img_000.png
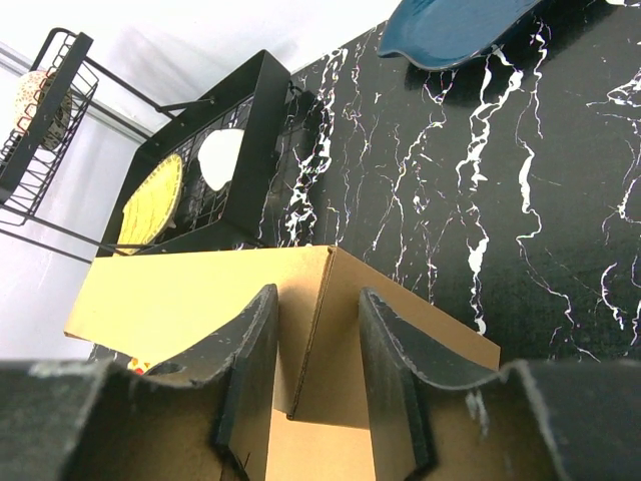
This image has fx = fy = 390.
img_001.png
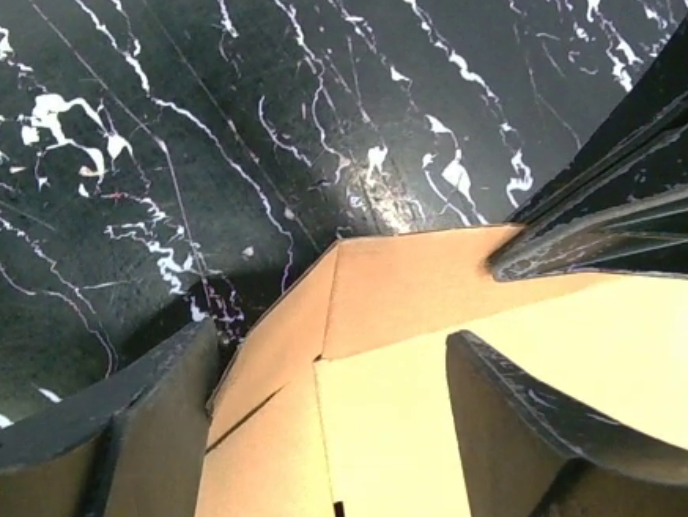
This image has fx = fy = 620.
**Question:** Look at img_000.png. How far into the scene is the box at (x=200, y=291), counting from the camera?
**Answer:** 187 millimeters.

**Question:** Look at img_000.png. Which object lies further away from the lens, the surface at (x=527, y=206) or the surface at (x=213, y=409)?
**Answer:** The surface at (x=527, y=206).

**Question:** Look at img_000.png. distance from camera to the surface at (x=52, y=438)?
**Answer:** 31 millimeters.

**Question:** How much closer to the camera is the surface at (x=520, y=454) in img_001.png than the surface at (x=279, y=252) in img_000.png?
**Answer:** 67 millimeters.

